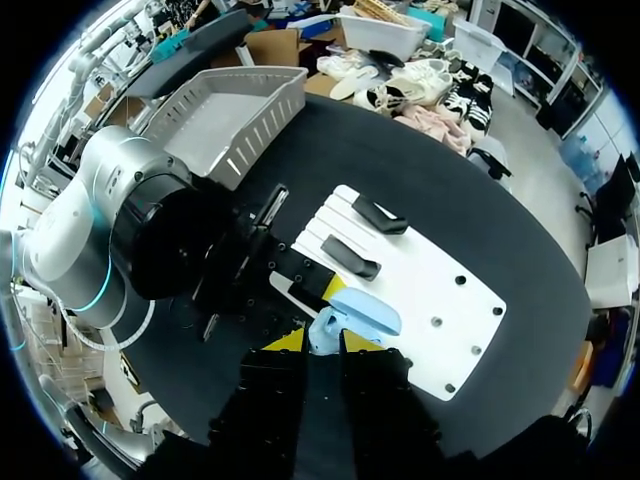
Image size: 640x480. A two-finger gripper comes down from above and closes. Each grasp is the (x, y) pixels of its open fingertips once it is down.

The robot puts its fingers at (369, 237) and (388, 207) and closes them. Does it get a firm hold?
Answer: Yes

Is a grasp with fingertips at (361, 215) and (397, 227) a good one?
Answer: No

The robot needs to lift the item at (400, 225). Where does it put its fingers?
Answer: [[367, 234], [386, 207]]

